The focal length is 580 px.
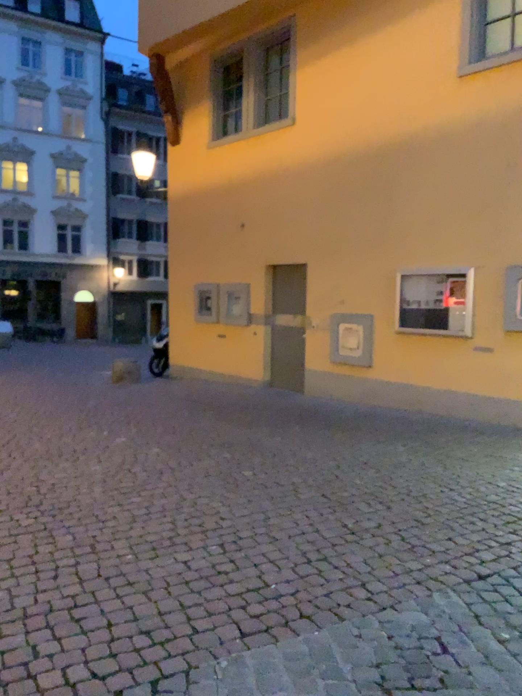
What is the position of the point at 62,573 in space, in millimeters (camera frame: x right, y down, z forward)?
(-988, 1167, 2908)

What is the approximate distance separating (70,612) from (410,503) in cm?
239

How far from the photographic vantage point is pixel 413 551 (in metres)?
3.24

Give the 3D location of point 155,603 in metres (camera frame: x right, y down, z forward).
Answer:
(-0.48, 1.20, 2.64)

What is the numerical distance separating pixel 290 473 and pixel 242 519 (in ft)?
3.54

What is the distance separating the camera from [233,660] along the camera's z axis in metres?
2.24

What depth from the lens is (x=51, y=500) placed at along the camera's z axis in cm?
393

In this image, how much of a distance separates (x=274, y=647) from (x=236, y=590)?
1.60 ft

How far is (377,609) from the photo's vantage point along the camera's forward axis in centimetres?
263

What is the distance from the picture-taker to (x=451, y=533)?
11.5 feet

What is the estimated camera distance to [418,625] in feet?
8.22

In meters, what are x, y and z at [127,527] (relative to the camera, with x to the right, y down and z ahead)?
(-0.80, 1.13, 3.51)

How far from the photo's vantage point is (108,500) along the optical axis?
13.0 feet

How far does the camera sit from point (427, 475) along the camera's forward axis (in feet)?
15.2

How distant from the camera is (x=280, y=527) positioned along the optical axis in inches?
141
